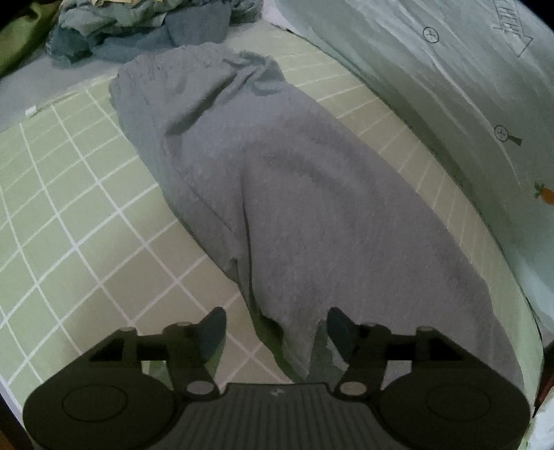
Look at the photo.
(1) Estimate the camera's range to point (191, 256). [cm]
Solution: 18.8 centimeters
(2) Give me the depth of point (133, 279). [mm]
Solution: 166 millimeters
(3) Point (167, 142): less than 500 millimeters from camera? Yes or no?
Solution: yes
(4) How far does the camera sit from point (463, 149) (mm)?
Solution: 336 millimeters
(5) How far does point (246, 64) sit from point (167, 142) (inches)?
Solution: 6.4 inches
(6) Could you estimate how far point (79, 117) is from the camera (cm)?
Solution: 18.9 centimeters
